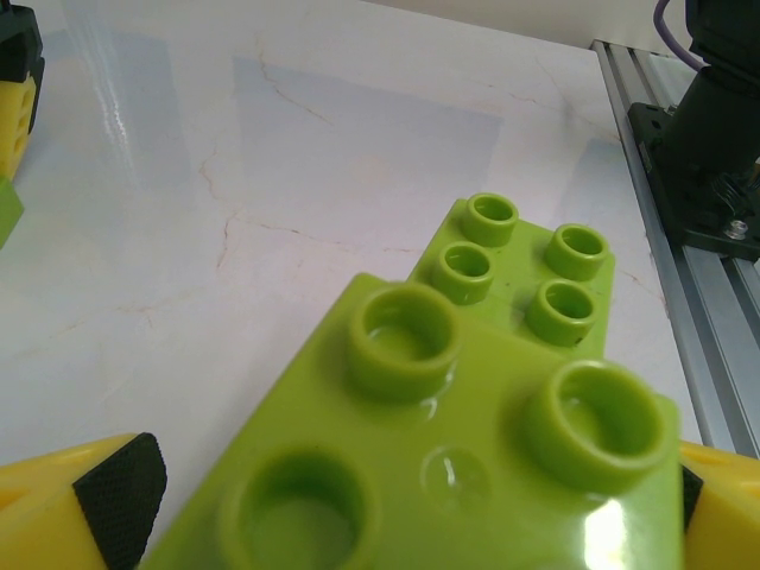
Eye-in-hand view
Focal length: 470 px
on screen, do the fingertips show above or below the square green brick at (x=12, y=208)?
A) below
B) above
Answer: A
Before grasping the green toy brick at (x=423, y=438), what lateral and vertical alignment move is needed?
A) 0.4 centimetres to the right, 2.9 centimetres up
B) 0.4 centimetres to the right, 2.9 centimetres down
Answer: A
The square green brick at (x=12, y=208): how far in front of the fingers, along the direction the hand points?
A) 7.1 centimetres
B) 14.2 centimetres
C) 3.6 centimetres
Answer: B
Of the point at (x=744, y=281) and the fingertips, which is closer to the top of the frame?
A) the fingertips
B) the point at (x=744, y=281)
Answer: B
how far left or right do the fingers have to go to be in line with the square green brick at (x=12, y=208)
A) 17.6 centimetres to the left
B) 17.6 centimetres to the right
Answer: A
